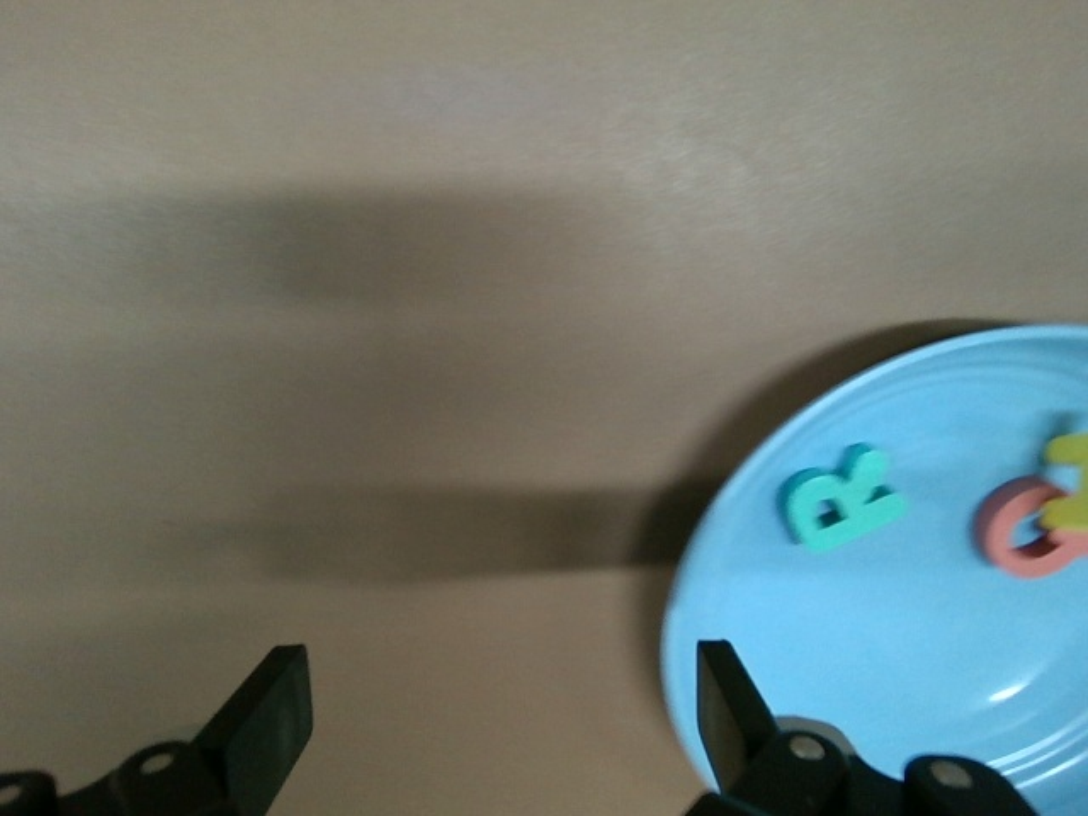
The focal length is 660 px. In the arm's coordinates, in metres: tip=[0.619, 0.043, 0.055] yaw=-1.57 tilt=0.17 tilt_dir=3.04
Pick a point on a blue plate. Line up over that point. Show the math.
Blue plate: at (889, 636)
Where the gripper would land: (516, 540)
Gap right in the picture ≈ 0.128 m
Gap up in the picture ≈ -0.037 m
Picture right, in the arm's axes = (cos(yaw), sin(yaw)) = (cos(-1.57), sin(-1.57)) = (0.001, -1.000)
Picture up, in the arm's axes = (-sin(yaw), cos(yaw)) = (1.000, 0.001)
Move = gap right × picture right + gap up × picture up = 0.128 × (0.001, -1.000) + (-0.037) × (1.000, 0.001) = (-0.037, -0.128) m
Goal = tip + move = (0.619, 0.043) + (-0.037, -0.128) = (0.582, -0.085) m
Distance to move = √((-0.037)² + (-0.128)²) = 0.133 m
Lined up before the move (within 0.02 m)? 0.133 ≥ 0.02, so no
